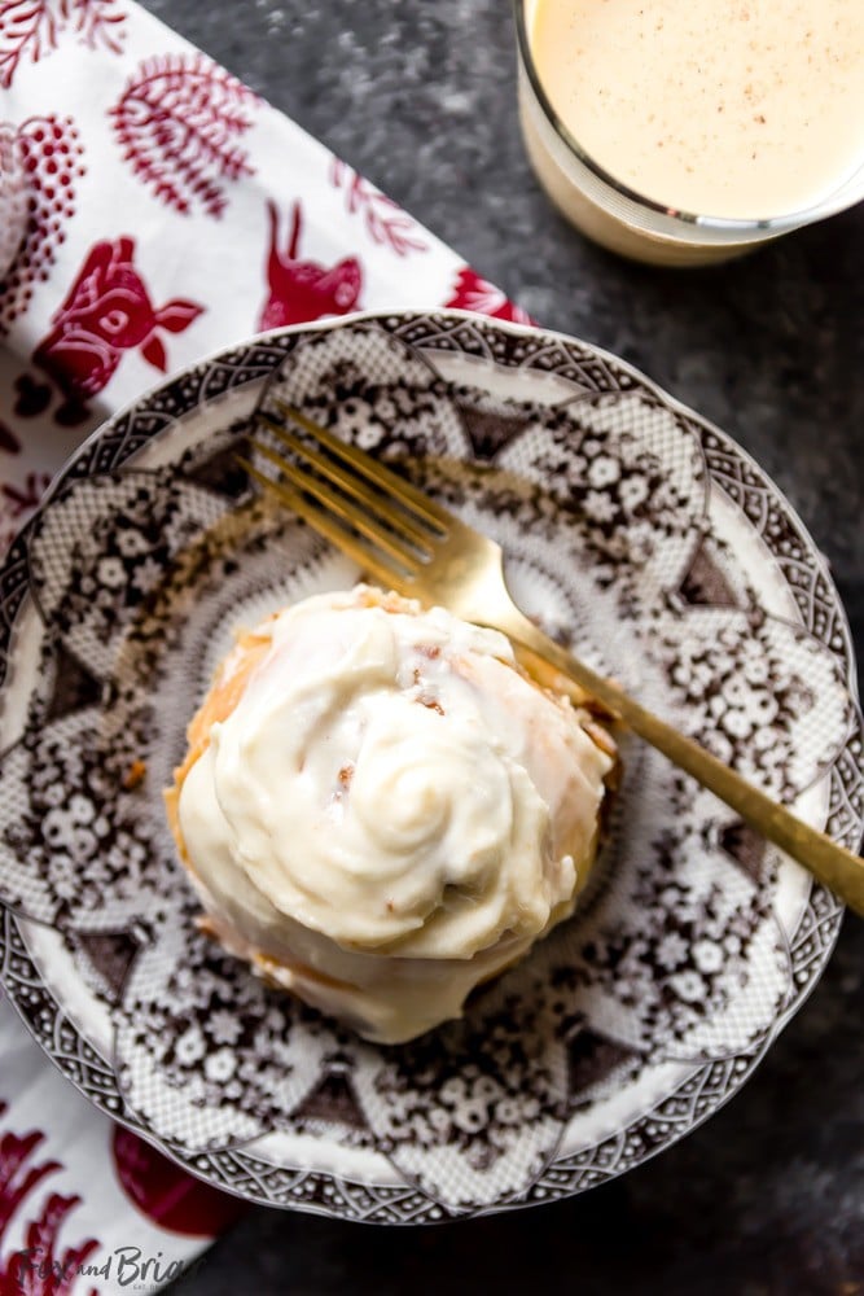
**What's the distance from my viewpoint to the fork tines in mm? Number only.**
403

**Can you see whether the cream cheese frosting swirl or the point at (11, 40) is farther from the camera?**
point at (11, 40)

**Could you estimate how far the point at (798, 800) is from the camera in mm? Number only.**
396

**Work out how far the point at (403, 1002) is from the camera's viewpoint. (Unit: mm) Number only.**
373

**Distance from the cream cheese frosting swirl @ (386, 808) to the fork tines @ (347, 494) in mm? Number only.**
91

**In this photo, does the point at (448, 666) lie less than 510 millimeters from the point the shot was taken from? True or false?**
true

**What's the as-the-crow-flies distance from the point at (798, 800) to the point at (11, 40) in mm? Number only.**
255

